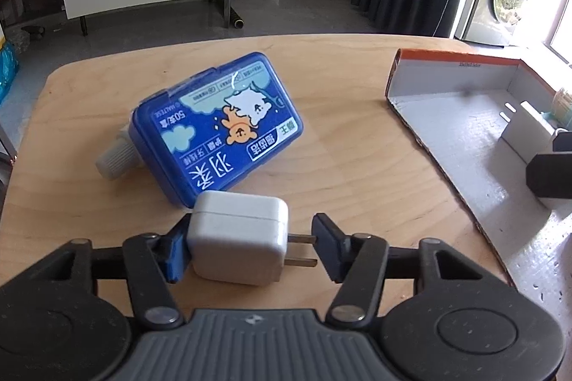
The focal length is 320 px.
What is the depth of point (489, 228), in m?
0.162
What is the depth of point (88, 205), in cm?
16.4
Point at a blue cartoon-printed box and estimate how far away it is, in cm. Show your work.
Location: (216, 125)
Edges: (187, 79), (243, 178)
Apparent size = √((243 − 187)² + (178 − 79)²) = 114 px
Real size ≈ 5.7 cm
Depth = focal length × real size / apparent size = 320 × 5.7 / 114 = 16.0 cm
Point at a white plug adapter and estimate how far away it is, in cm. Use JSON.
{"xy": [237, 247], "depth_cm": 11.1}
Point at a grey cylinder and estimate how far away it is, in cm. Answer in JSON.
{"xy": [116, 159], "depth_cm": 16.5}
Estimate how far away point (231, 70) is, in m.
0.166
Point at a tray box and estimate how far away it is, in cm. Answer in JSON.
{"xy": [468, 131], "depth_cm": 23.0}
